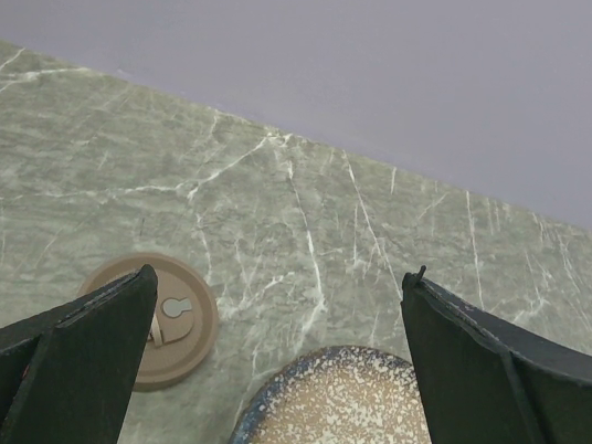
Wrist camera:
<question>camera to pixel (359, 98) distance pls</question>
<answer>0.585 metres</answer>
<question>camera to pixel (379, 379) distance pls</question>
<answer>0.419 metres</answer>
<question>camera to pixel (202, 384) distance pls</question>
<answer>0.356 metres</answer>
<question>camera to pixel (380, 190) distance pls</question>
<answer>0.622 metres</answer>
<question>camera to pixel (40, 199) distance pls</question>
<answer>0.389 metres</answer>
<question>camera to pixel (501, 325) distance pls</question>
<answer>0.096 metres</answer>
